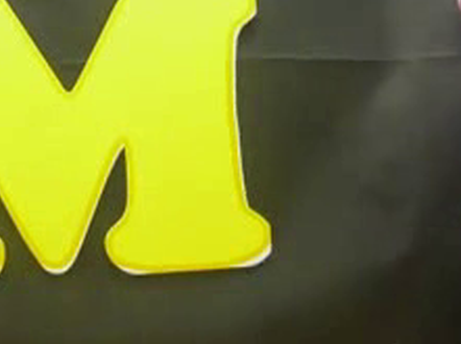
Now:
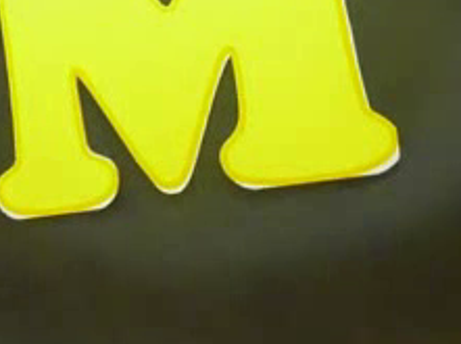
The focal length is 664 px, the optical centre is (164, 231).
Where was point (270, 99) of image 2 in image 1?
[157, 190]
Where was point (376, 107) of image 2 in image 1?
[254, 205]
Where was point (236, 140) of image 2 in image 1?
[122, 227]
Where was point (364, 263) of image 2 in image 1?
out of view
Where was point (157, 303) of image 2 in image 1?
out of view
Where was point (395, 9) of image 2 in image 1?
[280, 113]
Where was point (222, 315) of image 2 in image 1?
out of view
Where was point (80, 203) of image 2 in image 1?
out of view
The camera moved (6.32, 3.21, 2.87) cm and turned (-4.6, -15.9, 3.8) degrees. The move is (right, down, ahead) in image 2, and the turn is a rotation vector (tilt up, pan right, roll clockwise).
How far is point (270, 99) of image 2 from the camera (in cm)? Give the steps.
In image 1: (157, 190)
Lens distortion: too large to triangulate
Depth by eye ≈ 56.6 cm
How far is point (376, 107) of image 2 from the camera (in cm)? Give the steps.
In image 1: (254, 205)
Lens distortion: too large to triangulate
Depth by eye ≈ 54.7 cm
